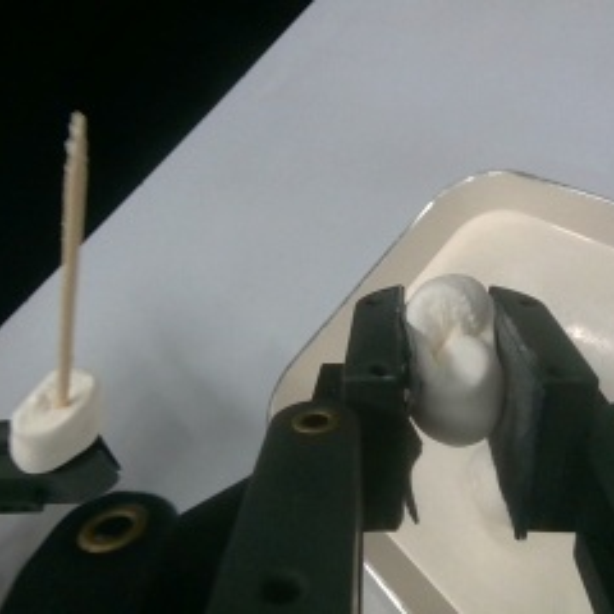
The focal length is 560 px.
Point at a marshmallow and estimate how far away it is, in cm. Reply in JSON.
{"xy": [55, 431], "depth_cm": 14.5}
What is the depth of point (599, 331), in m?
0.196
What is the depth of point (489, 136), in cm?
28.0
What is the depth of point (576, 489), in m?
0.076
